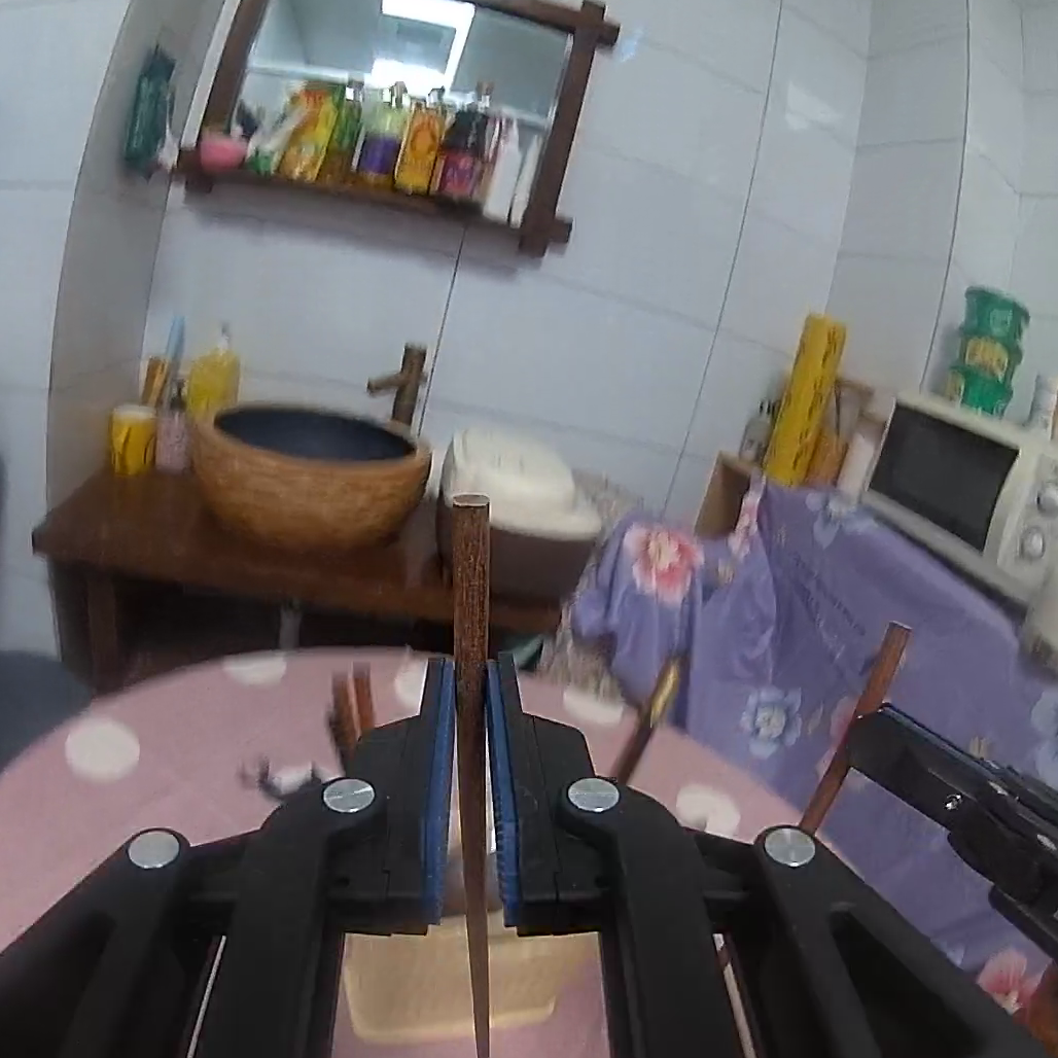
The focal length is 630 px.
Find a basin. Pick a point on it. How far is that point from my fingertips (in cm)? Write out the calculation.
Where the fingertips would meet: at (469, 676), depth ≈ 13.1 cm
Basin: at (289, 474), depth ≈ 81.8 cm
Forward = object depth - fingertip depth = 81.8 - 13.1 = 68.7 cm
Right of the fingertips ≈ -24.1 cm
Down from the fingertips ≈ -8.4 cm
Straight-line distance = √(forward² + right² + down²) = √(68.7² + (-24.1)² + (-8.4)²) = 73.3 cm
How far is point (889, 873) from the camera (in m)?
0.622
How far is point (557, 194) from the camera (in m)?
1.111
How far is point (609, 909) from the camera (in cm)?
6.4
